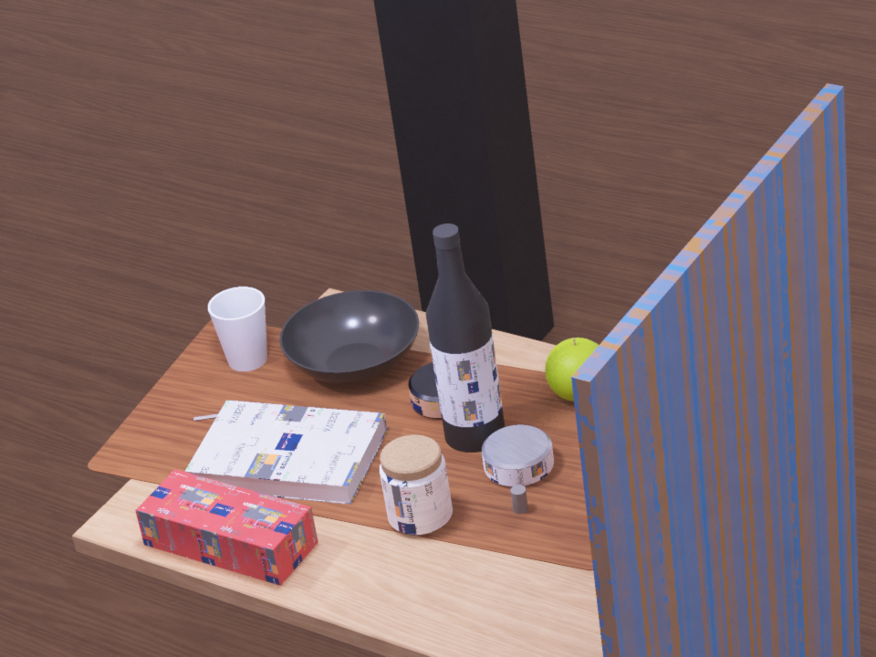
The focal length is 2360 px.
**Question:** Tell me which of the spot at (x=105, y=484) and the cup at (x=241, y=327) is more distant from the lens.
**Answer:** the spot at (x=105, y=484)

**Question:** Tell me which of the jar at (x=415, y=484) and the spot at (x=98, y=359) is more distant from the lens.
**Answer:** the spot at (x=98, y=359)

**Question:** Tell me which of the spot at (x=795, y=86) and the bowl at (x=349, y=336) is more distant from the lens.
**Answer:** the spot at (x=795, y=86)

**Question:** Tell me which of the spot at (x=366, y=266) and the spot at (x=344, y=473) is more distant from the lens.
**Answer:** the spot at (x=366, y=266)

